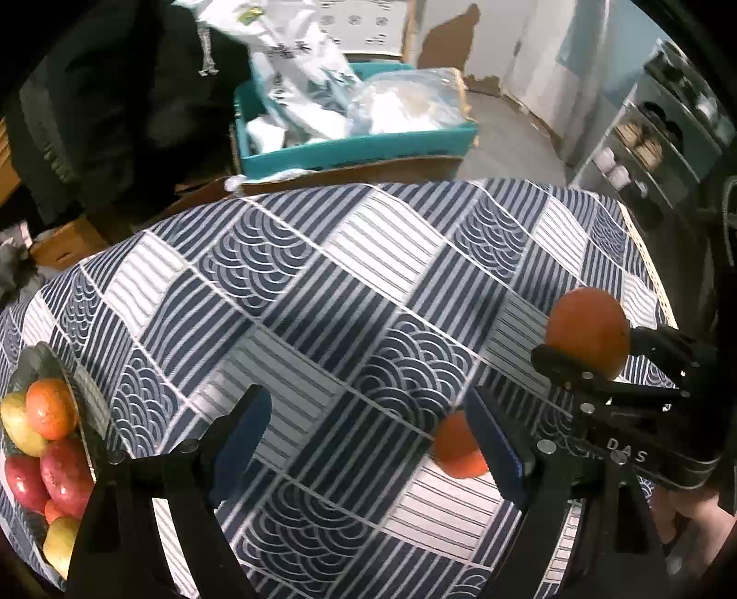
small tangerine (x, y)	x=456, y=444
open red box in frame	No
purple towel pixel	Not visible
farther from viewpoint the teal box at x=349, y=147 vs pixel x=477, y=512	The teal box at x=349, y=147
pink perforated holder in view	No
